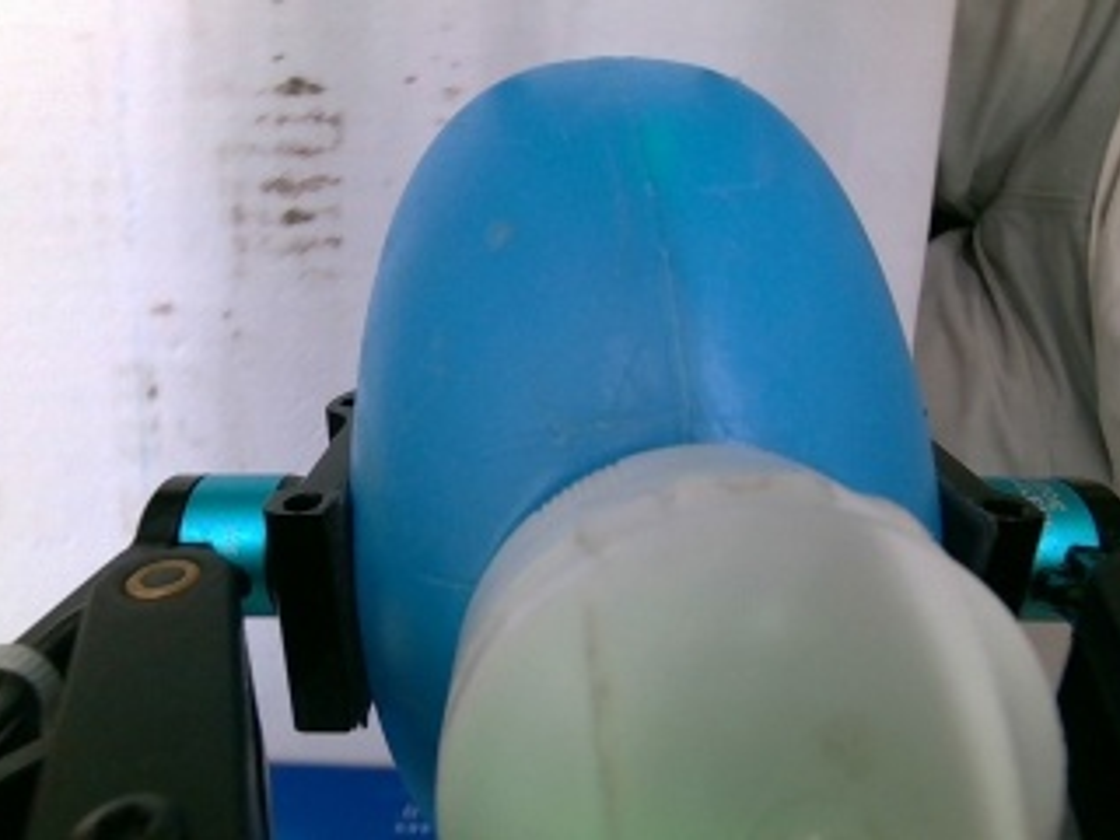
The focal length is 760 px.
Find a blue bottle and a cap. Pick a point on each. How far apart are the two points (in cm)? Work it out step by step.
Blue bottle: at (649, 299), depth ≈ 8.5 cm
Cap: at (733, 666), depth ≈ 5.8 cm
Gap in the image plane ≈ 3.2 cm
Depth gap = 8.5 - 5.8 = 2.7 cm
Total distance = √(gap in the image plane² + depth gap²) = √(3.2² + 2.7²) = 4.2 cm
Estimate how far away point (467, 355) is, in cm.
8.7
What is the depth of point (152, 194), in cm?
27.6
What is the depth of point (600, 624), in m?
0.060
